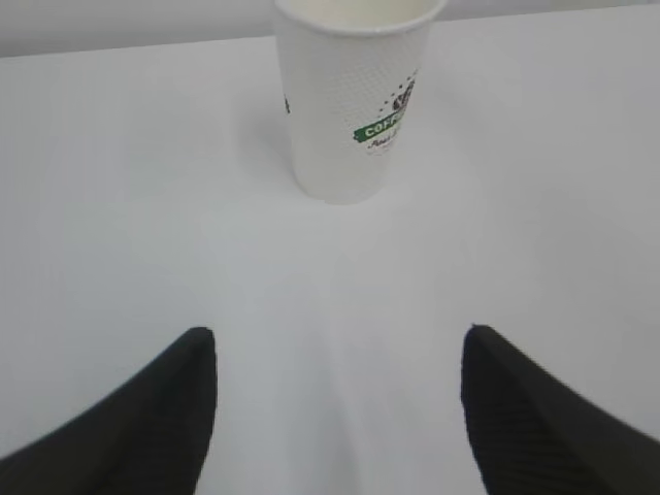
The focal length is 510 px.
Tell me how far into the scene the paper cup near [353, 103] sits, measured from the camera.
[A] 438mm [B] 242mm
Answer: B
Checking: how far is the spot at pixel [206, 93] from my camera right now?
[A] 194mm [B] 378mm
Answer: B
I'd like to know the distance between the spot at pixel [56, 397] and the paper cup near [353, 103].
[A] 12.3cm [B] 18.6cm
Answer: B
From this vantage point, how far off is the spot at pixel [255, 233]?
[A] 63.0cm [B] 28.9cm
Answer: B
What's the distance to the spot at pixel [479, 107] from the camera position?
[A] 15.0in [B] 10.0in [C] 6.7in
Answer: A
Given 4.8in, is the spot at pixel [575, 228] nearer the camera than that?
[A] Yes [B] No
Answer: B
